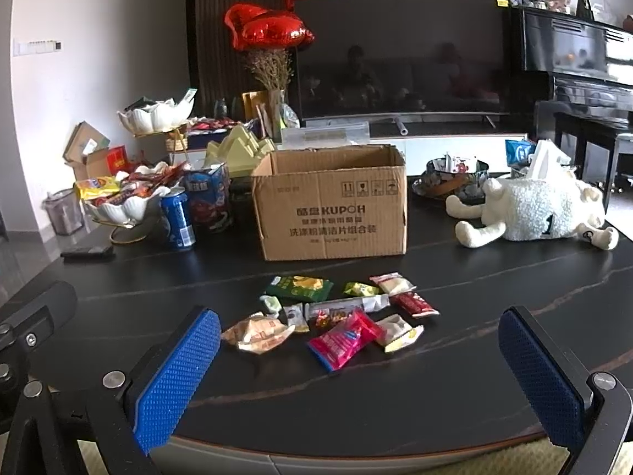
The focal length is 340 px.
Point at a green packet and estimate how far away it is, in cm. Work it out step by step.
Position in the image: (300, 288)
Edge pixels: (269, 282), (329, 293)
Apparent size = √((329 - 269)² + (293 - 282)²) = 61 px
Physical size ≈ 8.7 cm
Depth = focal length × physical size / apparent size = 340 × 8.7 / 61 = 48.5 cm
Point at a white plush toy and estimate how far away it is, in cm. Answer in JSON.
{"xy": [548, 203], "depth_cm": 52.9}
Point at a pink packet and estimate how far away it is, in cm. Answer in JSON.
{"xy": [334, 347], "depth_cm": 34.4}
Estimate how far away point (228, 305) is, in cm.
44.0
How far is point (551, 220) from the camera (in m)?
0.532
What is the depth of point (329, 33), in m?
1.702
